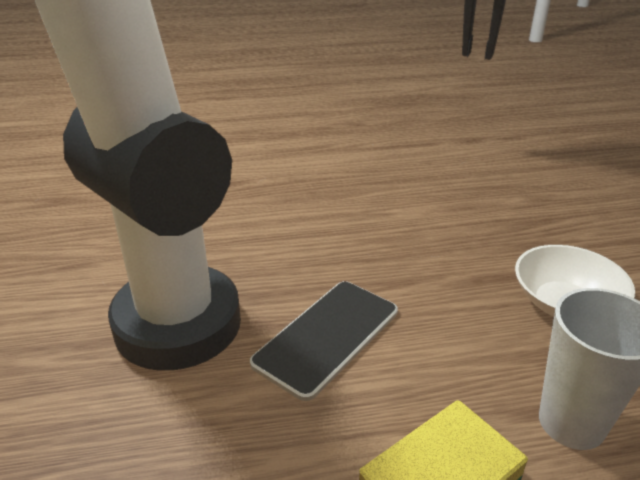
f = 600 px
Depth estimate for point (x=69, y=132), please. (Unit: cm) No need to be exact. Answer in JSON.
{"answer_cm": 46}
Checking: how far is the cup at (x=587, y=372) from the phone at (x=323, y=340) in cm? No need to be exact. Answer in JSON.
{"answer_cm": 23}
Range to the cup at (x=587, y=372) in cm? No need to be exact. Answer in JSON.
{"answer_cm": 41}
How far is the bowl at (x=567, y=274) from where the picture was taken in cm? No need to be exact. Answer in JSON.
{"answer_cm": 63}
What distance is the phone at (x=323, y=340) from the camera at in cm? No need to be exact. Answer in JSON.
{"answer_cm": 55}
